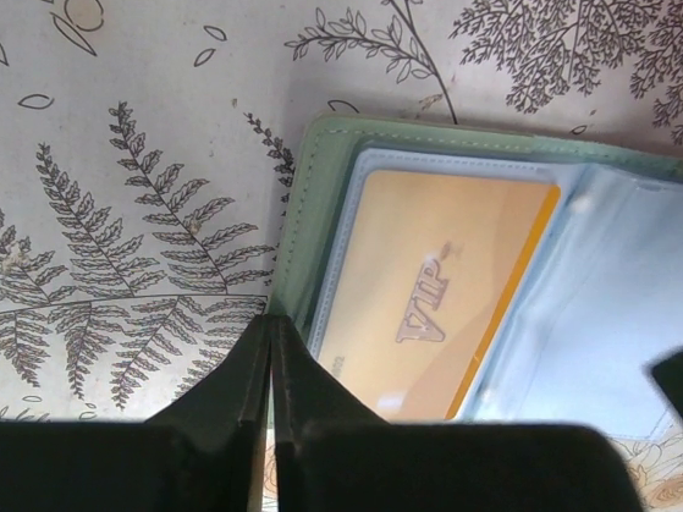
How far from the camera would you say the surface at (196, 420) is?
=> About 7.5 centimeters from the camera.
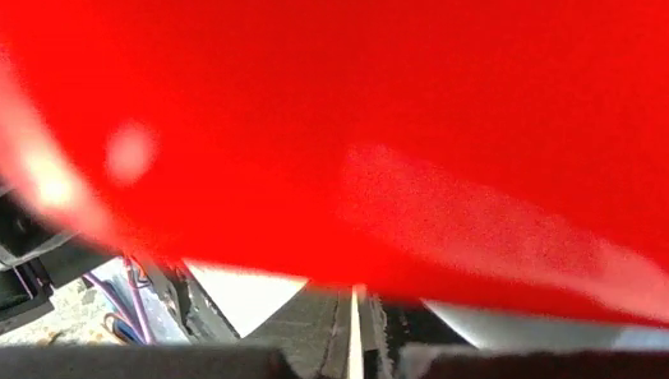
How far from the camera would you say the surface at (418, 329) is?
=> About 8.3 centimeters from the camera.
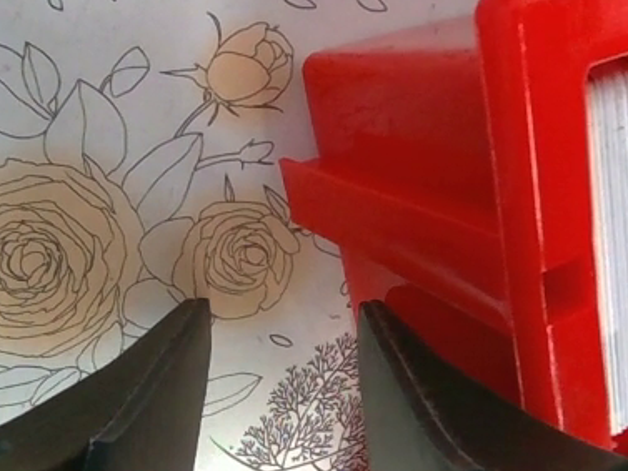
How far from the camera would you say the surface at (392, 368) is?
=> About 10.8 centimeters from the camera.
